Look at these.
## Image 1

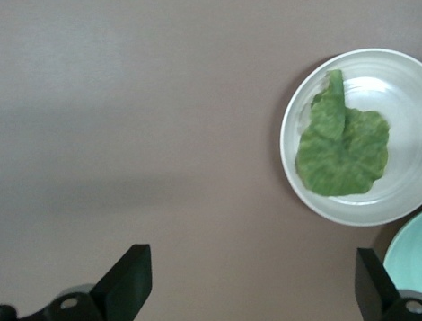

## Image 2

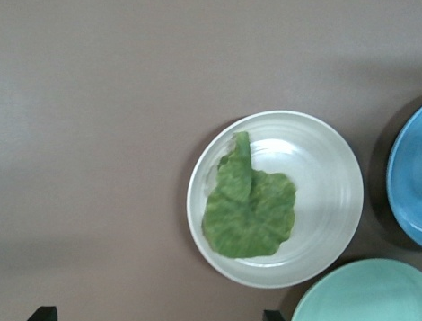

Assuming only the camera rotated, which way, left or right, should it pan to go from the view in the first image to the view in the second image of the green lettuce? right
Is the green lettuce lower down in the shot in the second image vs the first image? yes
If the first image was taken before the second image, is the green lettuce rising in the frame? no
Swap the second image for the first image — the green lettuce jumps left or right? right
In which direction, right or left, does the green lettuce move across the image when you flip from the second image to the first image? right
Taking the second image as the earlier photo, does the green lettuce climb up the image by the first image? yes
